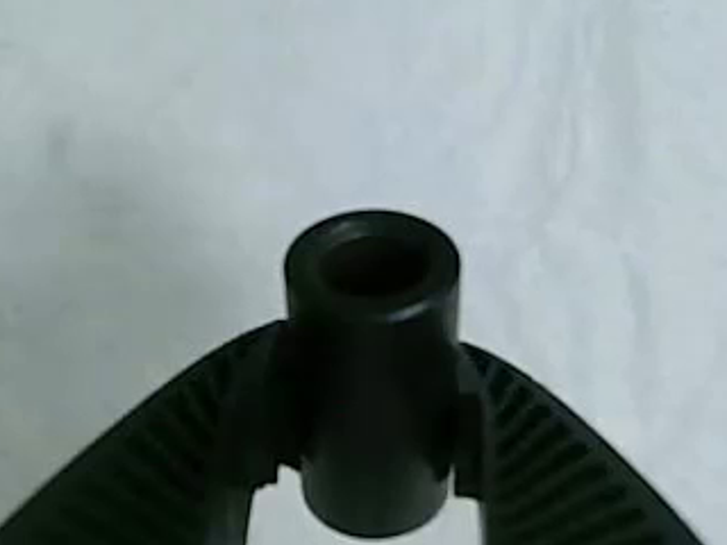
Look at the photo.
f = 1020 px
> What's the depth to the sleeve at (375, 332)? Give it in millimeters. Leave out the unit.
112
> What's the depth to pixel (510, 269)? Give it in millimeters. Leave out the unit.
179
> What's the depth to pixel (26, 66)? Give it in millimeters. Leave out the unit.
179
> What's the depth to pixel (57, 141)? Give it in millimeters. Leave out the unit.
177
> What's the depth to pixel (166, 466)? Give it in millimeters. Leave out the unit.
107
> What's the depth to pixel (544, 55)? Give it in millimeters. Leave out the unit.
186
